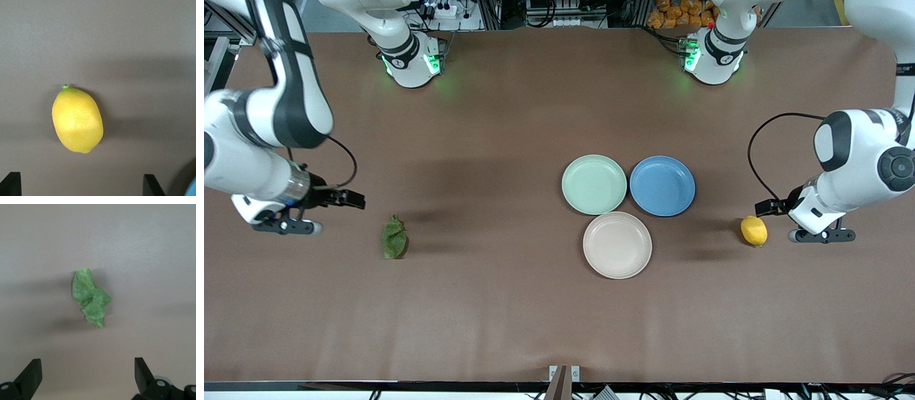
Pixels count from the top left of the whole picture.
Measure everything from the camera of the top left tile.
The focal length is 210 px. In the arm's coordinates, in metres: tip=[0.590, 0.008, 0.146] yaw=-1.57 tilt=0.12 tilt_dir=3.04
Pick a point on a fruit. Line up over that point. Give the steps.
Fruit: at (77, 119)
Where the gripper would land: (88, 140)
Gap right in the picture ≈ -0.012 m
Gap up in the picture ≈ 0.028 m
Picture right, in the arm's axes = (cos(yaw), sin(yaw)) = (cos(-1.57), sin(-1.57)) = (0.001, -1.000)
Picture up, in the arm's axes = (-sin(yaw), cos(yaw)) = (1.000, 0.001)
Move = gap right × picture right + gap up × picture up = -0.012 × (0.001, -1.000) + 0.028 × (1.000, 0.001) = (0.028, 0.012) m
Goal = tip + move = (0.590, 0.008) + (0.028, 0.012) = (0.618, 0.020) m
Distance to move = √(0.028² + 0.012²) = 0.030 m
Lined up already (within 0.02 m)? 0.030 ≥ 0.02, so no
